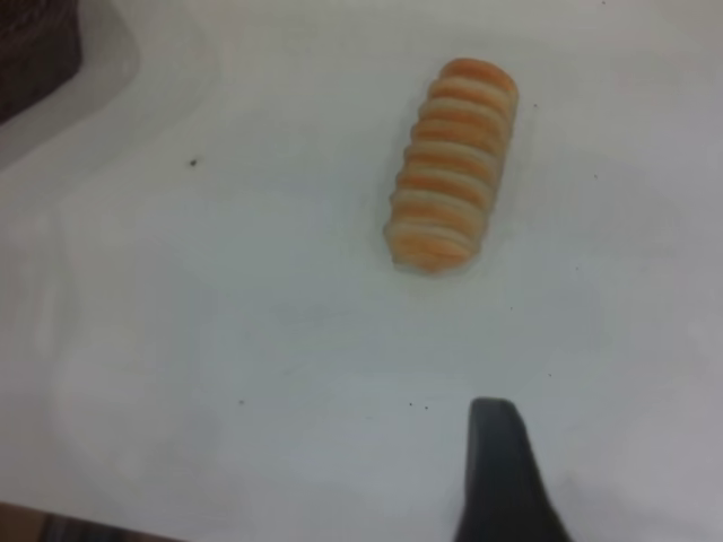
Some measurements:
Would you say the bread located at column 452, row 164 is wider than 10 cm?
no
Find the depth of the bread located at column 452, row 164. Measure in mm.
approximately 425 mm
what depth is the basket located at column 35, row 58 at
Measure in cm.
approximately 46.3 cm
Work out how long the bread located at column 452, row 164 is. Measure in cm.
approximately 14.4 cm
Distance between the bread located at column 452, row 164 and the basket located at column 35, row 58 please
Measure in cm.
approximately 28.6 cm
